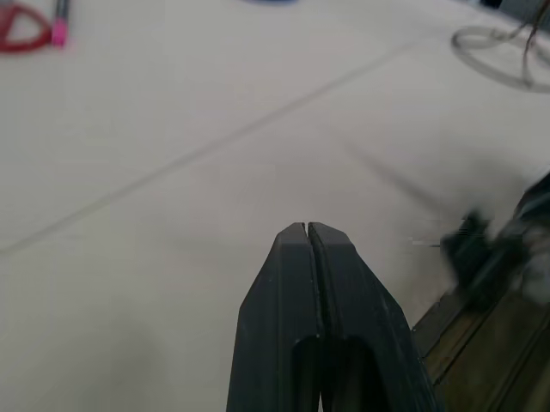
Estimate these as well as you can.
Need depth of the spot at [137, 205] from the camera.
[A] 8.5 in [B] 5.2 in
[A] 8.5 in
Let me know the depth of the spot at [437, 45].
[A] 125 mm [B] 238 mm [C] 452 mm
[C] 452 mm
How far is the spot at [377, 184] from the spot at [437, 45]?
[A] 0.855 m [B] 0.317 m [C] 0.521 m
[B] 0.317 m
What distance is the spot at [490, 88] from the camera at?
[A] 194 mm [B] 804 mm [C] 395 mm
[C] 395 mm
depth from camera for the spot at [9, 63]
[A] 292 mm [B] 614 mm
[A] 292 mm
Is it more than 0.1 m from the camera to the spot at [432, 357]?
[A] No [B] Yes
[B] Yes
